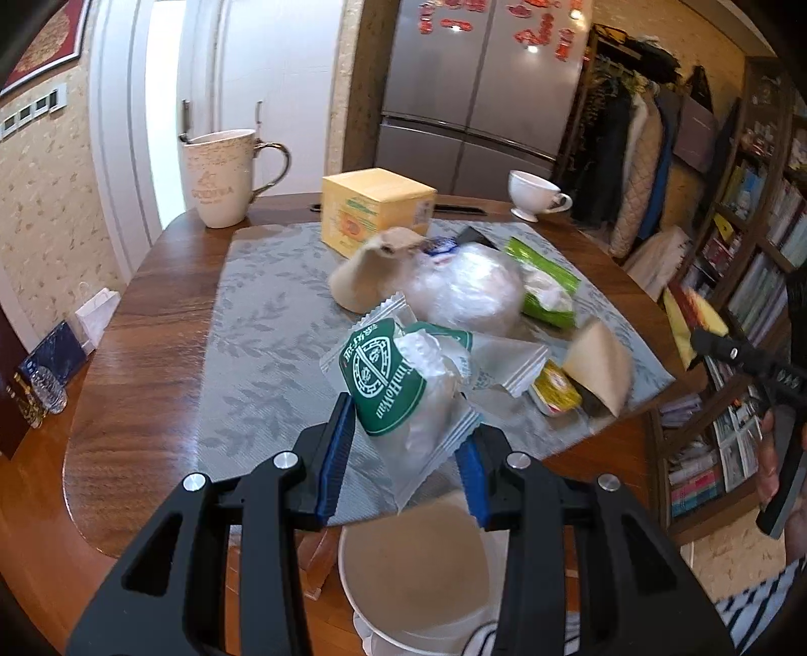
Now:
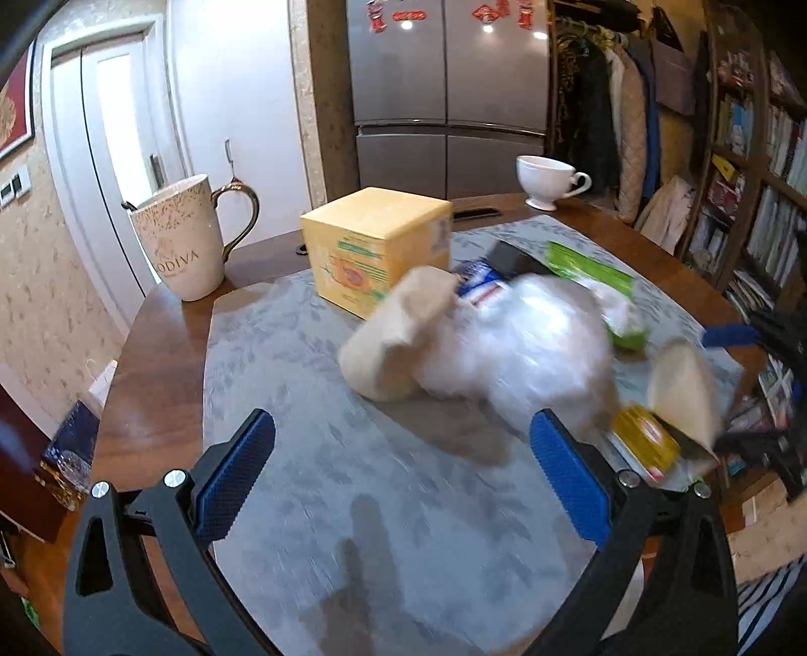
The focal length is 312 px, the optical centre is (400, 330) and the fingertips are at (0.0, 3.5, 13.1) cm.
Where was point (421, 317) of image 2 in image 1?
[390, 244]
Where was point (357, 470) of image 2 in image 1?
[324, 351]
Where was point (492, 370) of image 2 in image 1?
[433, 296]
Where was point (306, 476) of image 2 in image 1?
[286, 350]
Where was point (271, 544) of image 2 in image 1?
[248, 391]
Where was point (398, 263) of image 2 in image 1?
[387, 222]
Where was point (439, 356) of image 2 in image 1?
[398, 280]
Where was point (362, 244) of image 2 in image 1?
[364, 203]
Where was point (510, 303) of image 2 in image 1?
[455, 257]
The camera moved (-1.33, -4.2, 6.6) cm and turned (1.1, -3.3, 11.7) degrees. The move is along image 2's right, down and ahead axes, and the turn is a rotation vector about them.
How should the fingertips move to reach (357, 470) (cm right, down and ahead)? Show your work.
Match in image 1: (324, 351)
Lens distortion: too large to triangulate
Depth ≈ 14.4 cm
Right of the camera ≈ -2.2 cm
Down from the camera ≈ 7.0 cm
From the fingertips = (right, down, depth) - fingertips = (-2.2, 7.0, 14.4) - (0.0, 3.5, 13.1) = (-2.2, 3.5, 1.3) cm
Between the fingers? no
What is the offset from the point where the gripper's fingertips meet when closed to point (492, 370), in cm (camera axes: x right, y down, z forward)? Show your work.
Match in image 1: (433, 296)
Lens distortion: small
Corrected for the turn = (433, 296) rotated by (-1.1, 3.3, -11.7) degrees = (444, 294)
Parallax in y = 294 - 370 = -76 px
Pixels from centre = 294 - 330 = -36 px
Depth = (focal length * move down - pixels from centre * move ahead) / parallax = (312 * (-4.2) - (-36) * 6.6) / (-76) = (-1310.4 - (-237.6)) / (-76) = -1072.8 / (-76) = 14.1 cm
Right of the camera = (x - centre x) * depth / focal length = (492 - 400) * 14.1 / 312 = 4.2 cm
Down from the camera = (y - centre y) * depth / focal length = (370 - 330) * 14.1 / 312 = 1.8 cm
From the fingertips = (right, down, depth) - fingertips = (4.2, 1.8, 14.1) - (0.0, 3.5, 13.1) = (4.2, -1.7, 1.0) cm
Between the fingers? maybe
